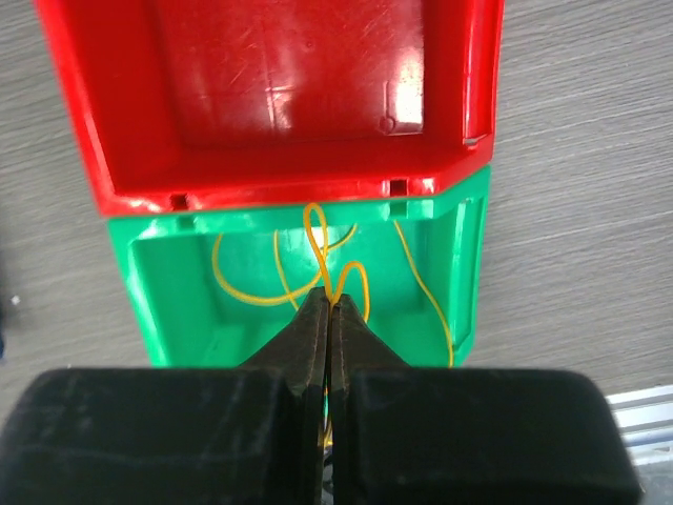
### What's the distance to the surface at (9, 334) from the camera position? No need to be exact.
287 mm.

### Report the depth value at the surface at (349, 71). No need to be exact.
215 mm.

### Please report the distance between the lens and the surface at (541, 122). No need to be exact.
232 mm.

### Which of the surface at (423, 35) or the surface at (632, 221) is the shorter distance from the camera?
The surface at (423, 35).

